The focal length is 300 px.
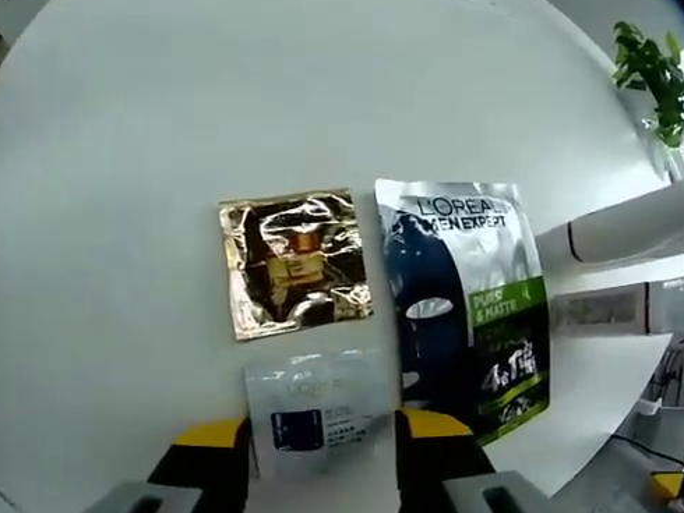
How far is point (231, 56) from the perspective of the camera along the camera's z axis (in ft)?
0.493

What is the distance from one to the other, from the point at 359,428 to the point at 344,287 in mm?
69

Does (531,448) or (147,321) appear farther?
(531,448)

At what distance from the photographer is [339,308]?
132 mm

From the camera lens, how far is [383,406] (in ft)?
0.422

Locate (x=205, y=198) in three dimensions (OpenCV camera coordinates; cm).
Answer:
(-6.4, -2.9, 12.9)

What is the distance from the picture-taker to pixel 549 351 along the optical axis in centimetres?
15.9

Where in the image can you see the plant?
(655, 71)

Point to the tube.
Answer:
[655,211]

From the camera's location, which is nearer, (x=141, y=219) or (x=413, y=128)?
(x=141, y=219)

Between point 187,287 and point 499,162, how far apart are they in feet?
0.685

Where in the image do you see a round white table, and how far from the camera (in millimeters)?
(138,155), 124 millimeters

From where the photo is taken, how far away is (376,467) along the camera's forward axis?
0.121m

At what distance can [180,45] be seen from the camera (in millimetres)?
145

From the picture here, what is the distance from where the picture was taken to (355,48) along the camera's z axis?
0.174 metres

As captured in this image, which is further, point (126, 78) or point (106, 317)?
point (126, 78)

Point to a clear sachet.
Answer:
(320,413)

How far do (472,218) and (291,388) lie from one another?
133 millimetres

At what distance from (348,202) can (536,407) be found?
0.184 meters

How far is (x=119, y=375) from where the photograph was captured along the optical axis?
10.1 cm

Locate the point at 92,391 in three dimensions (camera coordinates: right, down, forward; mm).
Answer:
(-123, 65, 95)

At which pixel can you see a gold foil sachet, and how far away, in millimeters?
[295,266], 131 millimeters
